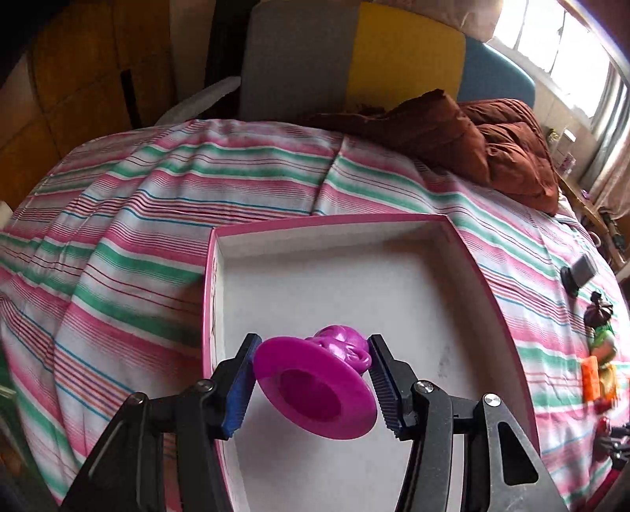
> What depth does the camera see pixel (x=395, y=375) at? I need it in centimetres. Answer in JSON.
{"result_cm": 8.2}
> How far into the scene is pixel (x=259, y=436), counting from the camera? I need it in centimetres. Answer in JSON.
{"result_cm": 11.8}
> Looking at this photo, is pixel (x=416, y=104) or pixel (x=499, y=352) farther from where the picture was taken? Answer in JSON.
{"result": "pixel (x=416, y=104)"}
